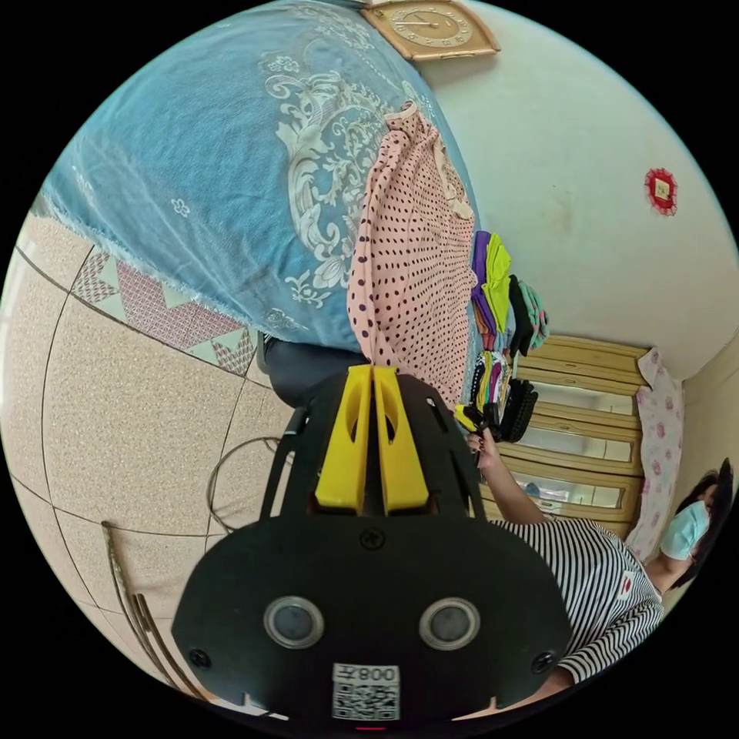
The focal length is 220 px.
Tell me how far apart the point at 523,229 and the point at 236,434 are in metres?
1.69

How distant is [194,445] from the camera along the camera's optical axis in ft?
1.80

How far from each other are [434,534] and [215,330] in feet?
2.50

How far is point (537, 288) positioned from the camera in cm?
122.3

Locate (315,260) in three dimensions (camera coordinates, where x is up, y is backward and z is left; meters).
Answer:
(0.121, -0.203, 0.059)

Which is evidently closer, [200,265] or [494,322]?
[200,265]

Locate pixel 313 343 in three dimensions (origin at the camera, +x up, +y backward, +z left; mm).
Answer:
(71, -461, 128)

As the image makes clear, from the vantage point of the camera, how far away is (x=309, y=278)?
0.714ft

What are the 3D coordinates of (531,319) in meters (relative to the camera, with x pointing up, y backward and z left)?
(0.307, -0.954, -0.860)

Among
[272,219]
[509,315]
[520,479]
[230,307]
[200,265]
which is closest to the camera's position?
[272,219]

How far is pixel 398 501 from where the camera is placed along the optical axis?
61mm

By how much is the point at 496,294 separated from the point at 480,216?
48.9cm

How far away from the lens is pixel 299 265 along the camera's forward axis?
19.9cm

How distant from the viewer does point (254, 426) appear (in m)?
0.73

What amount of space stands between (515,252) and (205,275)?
150.2 centimetres

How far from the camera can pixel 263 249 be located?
0.563 feet

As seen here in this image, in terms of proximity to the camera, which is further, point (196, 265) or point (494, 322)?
point (494, 322)

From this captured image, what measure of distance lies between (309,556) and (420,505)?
0.121ft

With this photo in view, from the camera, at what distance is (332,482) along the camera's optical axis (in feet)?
0.21

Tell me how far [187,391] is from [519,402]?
1.70m

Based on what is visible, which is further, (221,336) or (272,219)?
(221,336)

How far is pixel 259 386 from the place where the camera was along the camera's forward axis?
73.6cm

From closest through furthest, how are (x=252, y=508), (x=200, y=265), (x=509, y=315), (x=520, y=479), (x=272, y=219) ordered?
1. (x=272, y=219)
2. (x=200, y=265)
3. (x=252, y=508)
4. (x=509, y=315)
5. (x=520, y=479)
